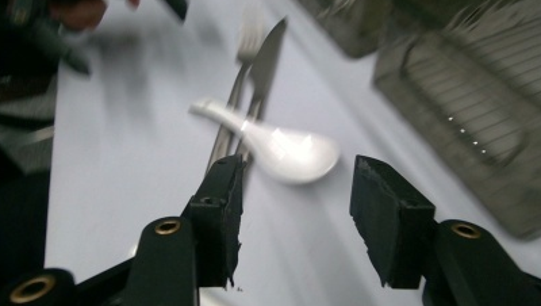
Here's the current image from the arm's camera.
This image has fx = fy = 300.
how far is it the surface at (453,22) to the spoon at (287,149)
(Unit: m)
0.169 m
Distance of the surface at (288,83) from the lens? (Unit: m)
0.255 m
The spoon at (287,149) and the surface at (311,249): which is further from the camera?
The spoon at (287,149)
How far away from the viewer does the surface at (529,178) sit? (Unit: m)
0.139 m
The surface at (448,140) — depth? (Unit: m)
0.180 m
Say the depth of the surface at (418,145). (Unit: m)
0.204 m
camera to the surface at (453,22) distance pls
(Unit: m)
0.230 m
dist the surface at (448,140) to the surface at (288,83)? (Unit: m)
0.131 m
